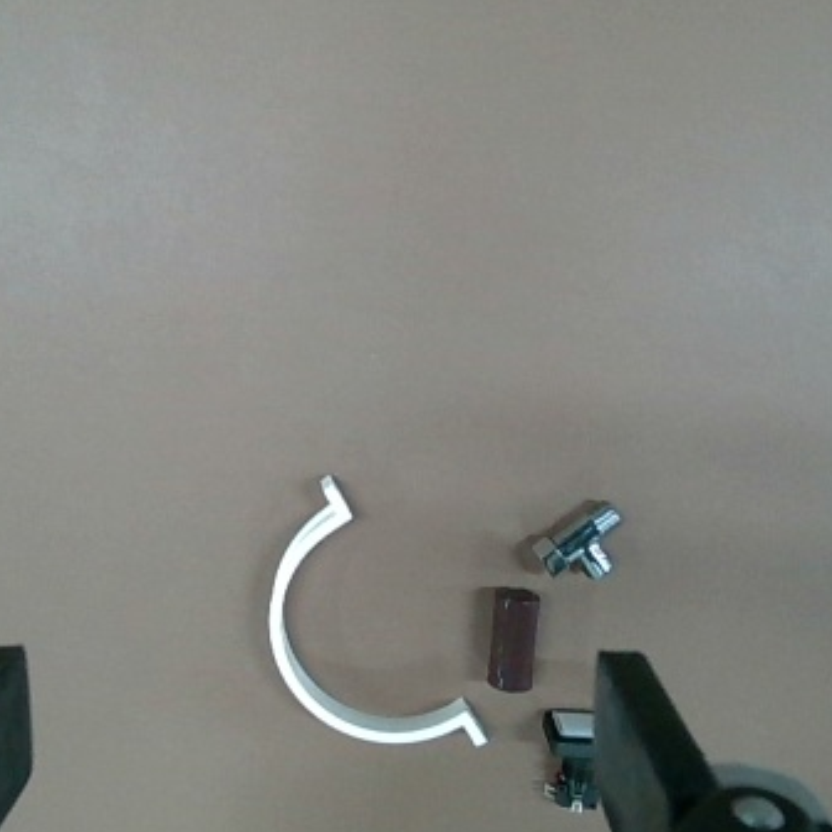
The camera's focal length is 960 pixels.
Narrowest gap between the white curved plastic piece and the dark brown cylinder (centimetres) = 2.2
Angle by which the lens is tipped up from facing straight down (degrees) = 10
